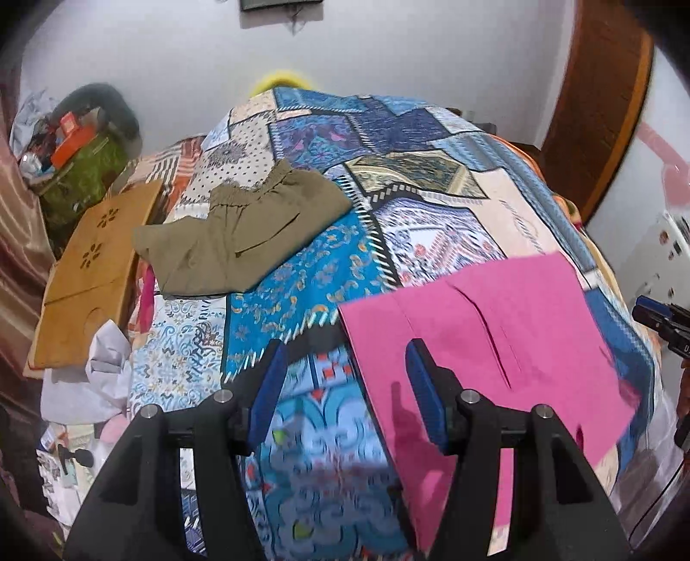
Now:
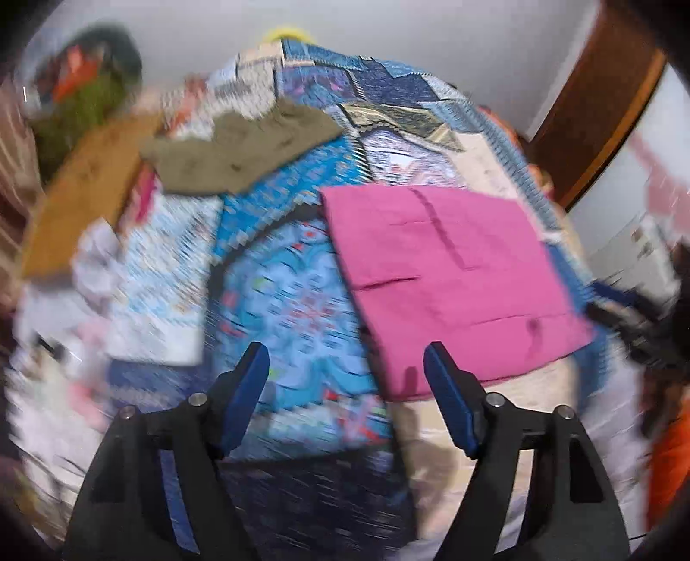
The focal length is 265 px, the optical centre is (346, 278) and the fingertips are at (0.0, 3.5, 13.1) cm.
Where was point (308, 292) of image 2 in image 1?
[335, 451]
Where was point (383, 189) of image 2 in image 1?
[413, 294]
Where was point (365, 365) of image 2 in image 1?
[396, 525]
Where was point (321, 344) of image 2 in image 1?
[351, 508]
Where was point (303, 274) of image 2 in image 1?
[327, 431]
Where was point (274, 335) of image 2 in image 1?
[301, 498]
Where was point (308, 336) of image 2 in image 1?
[338, 501]
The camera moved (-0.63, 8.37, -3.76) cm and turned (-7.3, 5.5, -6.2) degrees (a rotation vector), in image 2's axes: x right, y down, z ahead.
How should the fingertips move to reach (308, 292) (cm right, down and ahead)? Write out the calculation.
Match in image 1: (335, 451)
Lens distortion: too large to triangulate
Depth by eye ≈ 20.1 cm
Right of the camera = (x - centre x) × depth / focal length = (308 - 346) × 20.1 / 265 = -2.9 cm
Down from the camera = (y - centre y) × depth / focal length = (292 - 278) × 20.1 / 265 = 1.1 cm
From the fingertips = (right, down, depth) - fingertips = (-2.9, 1.1, 20.1) - (0.0, 3.5, 13.1) = (-2.9, -2.4, 7.0) cm
Between the fingers? no
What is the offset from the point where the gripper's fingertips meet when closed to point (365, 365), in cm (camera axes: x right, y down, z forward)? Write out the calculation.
Match in image 1: (396, 525)
Lens distortion: too large to triangulate
Depth by eye ≈ 16.4 cm
Right of the camera ≈ 1.2 cm
Down from the camera ≈ 5.6 cm
From the fingertips = (right, down, depth) - fingertips = (1.2, 5.6, 16.4) - (0.0, 3.5, 13.1) = (1.2, 2.1, 3.3) cm
Between the fingers? no
